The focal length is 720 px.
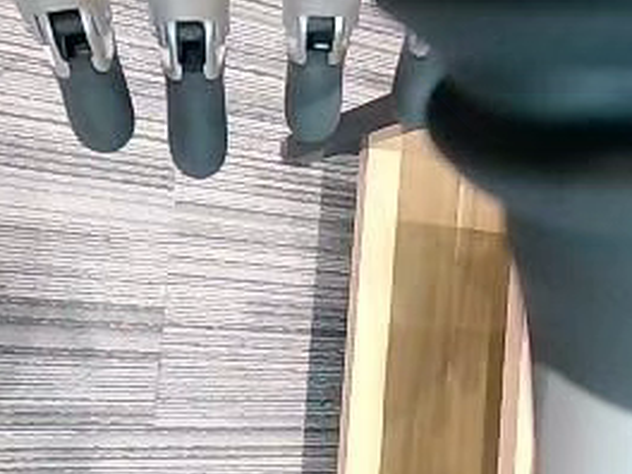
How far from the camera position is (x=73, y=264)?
1.757 feet

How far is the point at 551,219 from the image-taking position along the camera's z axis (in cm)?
6.5

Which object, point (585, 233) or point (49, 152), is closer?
point (585, 233)

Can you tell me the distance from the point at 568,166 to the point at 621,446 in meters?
0.030

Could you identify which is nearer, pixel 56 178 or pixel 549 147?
pixel 549 147

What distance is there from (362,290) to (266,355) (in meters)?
0.118

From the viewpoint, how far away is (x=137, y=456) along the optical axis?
55.6cm

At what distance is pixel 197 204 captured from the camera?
1.929 feet

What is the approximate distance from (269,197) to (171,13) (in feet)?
1.575

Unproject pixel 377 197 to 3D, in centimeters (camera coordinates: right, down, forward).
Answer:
(4.5, -3.0, 55.5)

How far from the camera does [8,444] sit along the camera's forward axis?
1.667 ft

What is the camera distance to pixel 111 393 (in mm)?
547

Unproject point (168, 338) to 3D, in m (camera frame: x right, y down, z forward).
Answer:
(-0.119, 0.081, 0.572)

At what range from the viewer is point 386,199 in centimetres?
55.5

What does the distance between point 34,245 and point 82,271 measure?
0.041m

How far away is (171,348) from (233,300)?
0.067 meters

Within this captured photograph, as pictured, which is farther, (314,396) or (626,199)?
(314,396)

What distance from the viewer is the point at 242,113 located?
61.2cm

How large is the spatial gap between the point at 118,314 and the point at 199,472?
149 mm

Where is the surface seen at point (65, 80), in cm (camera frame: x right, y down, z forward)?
(-5.7, -3.6, 16.0)

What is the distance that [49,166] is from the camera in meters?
0.530
